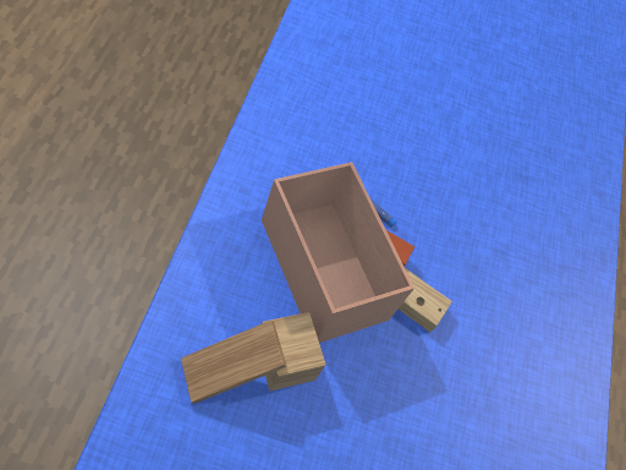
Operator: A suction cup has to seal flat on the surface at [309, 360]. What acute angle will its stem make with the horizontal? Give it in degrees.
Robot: 89
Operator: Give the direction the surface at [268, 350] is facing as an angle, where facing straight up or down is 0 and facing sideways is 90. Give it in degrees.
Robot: 33
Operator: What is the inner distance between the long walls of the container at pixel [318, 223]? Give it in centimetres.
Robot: 10.7
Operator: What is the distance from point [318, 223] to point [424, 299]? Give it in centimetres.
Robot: 18.7
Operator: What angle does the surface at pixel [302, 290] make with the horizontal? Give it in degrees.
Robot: 90
